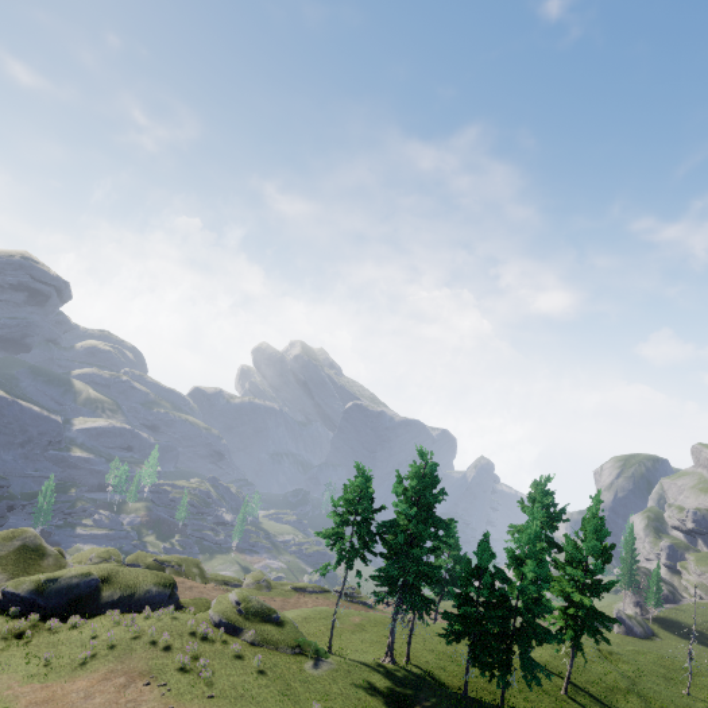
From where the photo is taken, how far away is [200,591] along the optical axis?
164ft

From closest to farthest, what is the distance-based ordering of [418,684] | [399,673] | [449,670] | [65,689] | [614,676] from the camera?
1. [65,689]
2. [418,684]
3. [399,673]
4. [449,670]
5. [614,676]

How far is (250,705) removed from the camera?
19283 mm

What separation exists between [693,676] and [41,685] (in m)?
47.2

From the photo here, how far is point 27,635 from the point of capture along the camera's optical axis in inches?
976

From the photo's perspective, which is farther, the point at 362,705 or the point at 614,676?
the point at 614,676

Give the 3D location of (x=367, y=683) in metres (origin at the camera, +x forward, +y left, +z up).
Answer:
(23.03, -0.72, -19.05)

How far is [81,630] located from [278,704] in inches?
583

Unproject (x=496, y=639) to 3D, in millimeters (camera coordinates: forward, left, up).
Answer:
(22334, -7624, -15710)

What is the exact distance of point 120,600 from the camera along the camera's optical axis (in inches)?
1108

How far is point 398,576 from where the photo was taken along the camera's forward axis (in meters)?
26.0

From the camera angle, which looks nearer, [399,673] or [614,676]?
[399,673]

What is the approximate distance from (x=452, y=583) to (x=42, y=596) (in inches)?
1444

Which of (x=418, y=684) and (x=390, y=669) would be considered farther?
(x=390, y=669)

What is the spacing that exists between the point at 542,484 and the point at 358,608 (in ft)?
131

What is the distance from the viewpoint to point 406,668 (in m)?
25.5

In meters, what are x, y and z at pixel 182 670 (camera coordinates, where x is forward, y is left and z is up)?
(21.36, 9.25, -17.37)

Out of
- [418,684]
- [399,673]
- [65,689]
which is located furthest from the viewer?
[399,673]

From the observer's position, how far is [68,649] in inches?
913

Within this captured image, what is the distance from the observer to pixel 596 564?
26.8m

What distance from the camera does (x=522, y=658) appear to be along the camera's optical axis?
70.5ft

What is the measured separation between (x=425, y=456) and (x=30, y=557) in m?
33.5

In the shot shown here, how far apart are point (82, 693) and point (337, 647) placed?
15996mm
